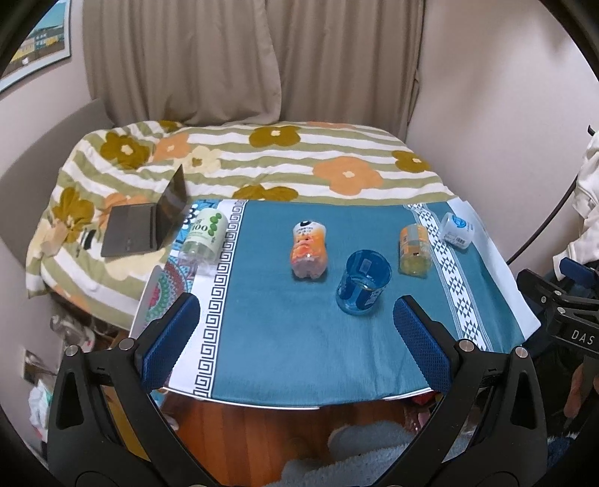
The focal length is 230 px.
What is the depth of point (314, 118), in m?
1.42
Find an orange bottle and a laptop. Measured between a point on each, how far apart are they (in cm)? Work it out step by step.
Orange bottle: pixel (309, 249), depth ≈ 34.7 cm
Laptop: pixel (150, 221), depth ≈ 72.6 cm
Difference in the image plane ≈ 56.4 cm
Depth difference = 72.6 − 34.7 = 37.9 cm
Straight-line distance = √(difference in the image plane² + depth difference²) = √(56.4² + 37.9²) = 68.0 cm
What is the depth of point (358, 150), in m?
1.07
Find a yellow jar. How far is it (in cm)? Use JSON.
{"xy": [414, 250], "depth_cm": 35.7}
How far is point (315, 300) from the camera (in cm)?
35.1
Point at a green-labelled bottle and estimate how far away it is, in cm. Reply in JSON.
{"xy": [202, 237], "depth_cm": 35.4}
